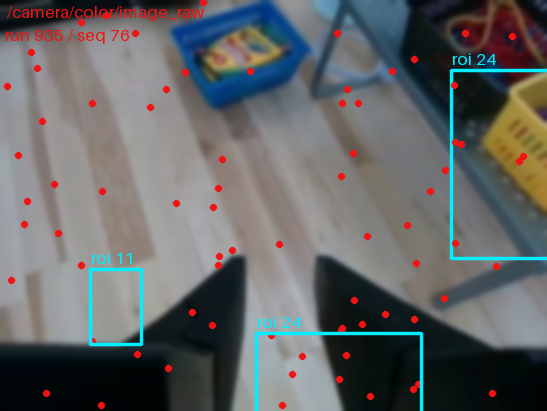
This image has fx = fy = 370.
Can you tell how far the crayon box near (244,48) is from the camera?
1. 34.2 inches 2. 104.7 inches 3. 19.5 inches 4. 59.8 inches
3
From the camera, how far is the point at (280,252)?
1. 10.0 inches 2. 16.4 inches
2
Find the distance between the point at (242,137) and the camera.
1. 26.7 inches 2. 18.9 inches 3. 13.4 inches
2
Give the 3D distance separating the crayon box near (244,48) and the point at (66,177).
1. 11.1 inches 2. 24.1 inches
1
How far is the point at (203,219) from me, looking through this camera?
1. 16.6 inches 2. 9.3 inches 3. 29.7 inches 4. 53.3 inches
1
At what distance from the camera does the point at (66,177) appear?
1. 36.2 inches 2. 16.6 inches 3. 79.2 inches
2
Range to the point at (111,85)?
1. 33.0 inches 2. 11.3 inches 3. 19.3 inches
3
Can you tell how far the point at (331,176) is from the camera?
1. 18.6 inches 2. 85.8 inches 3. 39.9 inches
1
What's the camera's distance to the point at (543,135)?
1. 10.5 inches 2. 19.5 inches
1
